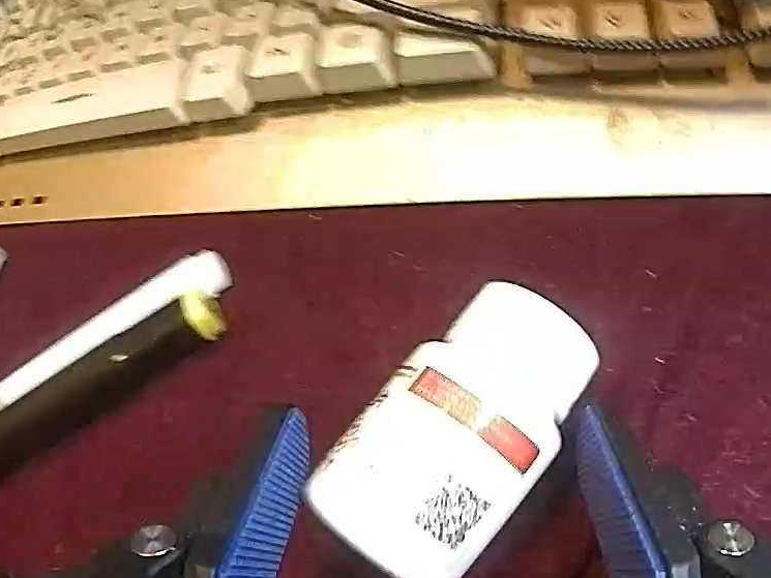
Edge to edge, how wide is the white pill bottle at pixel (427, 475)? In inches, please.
approx. 1.3 in
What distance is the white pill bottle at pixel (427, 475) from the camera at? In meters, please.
approx. 0.104 m
